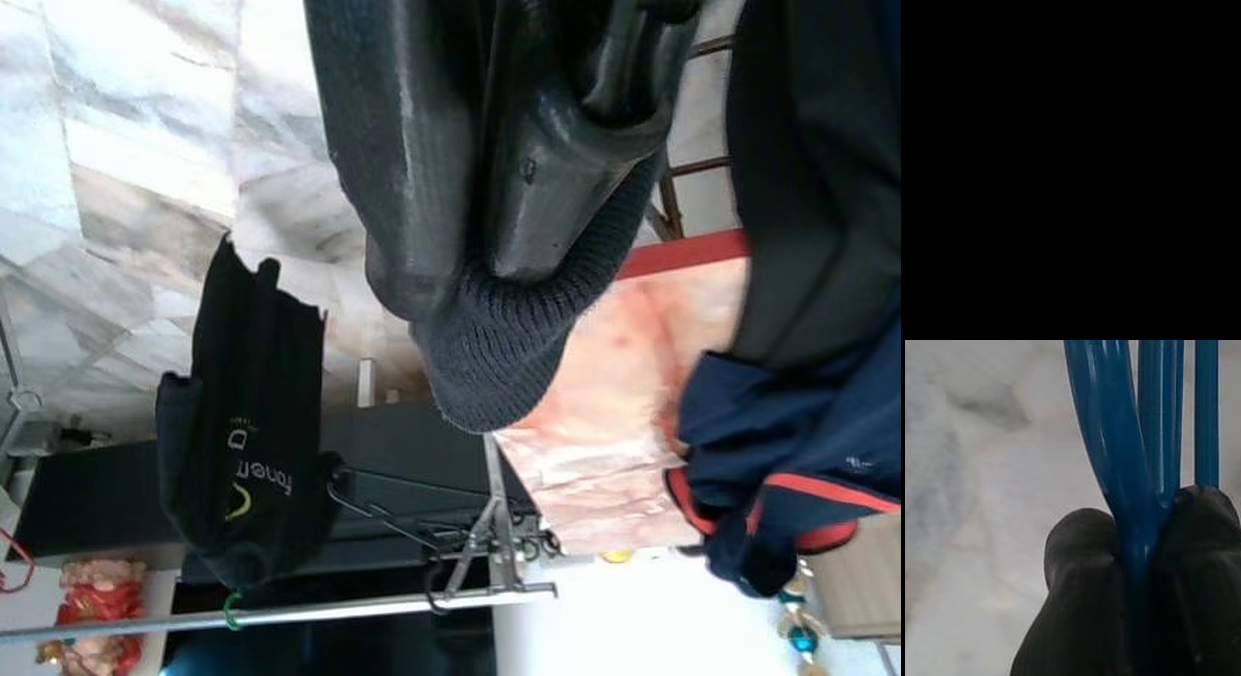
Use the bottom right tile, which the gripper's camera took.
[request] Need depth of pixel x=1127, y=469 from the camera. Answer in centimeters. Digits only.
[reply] 7.4
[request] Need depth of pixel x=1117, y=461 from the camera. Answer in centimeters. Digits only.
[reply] 7.4
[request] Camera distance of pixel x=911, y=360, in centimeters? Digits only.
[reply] 67.2
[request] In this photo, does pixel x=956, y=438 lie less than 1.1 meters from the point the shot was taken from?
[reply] yes
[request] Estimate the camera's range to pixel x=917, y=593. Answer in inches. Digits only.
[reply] 28.3
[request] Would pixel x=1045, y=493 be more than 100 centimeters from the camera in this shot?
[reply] no
